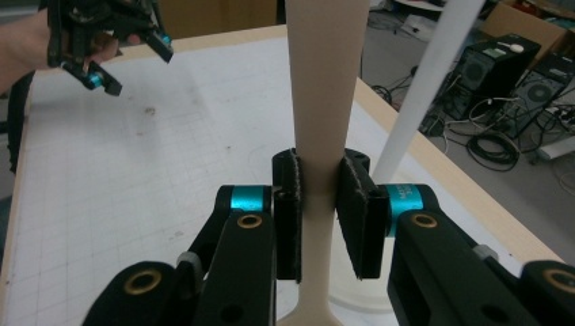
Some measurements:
Measured from the camera, pixel (441, 235) is 6.2 centimeters away.
Measured from the camera, the pole at pixel (426, 82) is 20.3 centimeters away.
Measured from the camera, pixel (355, 178) is 8.2 centimeters away.
Measured from the camera, pixel (149, 88) is 51.7 centimeters away.
Measured from the camera, pixel (67, 143) is 41.7 centimeters away.
Measured from the camera, pixel (71, 151) is 40.7 centimeters away.
